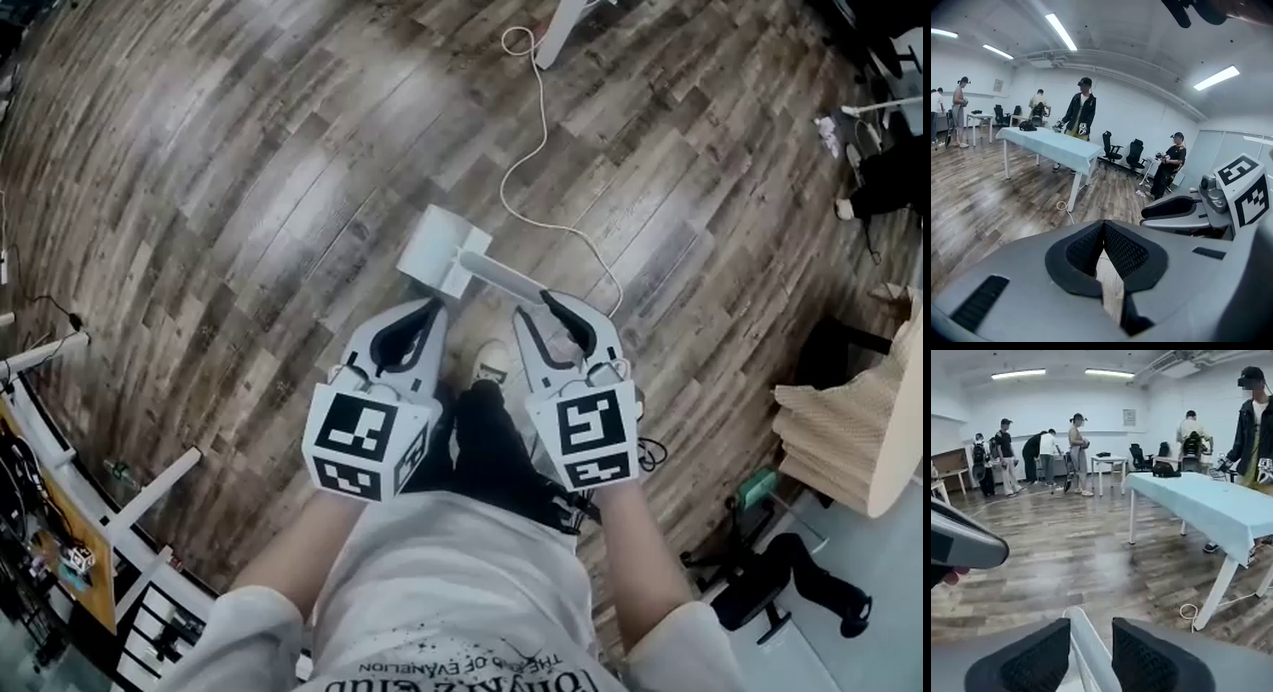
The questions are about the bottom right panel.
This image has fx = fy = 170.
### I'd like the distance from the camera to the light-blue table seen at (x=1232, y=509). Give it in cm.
around 73.9 centimeters

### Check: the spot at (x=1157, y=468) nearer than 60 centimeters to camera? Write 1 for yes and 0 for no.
0

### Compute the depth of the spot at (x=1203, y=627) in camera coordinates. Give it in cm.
around 90.0 centimeters

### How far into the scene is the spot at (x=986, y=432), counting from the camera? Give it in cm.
around 422.5 centimeters

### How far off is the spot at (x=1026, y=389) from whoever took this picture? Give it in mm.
around 4079 millimeters

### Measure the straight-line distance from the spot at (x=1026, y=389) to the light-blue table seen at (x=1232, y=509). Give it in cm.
around 570.5 centimeters

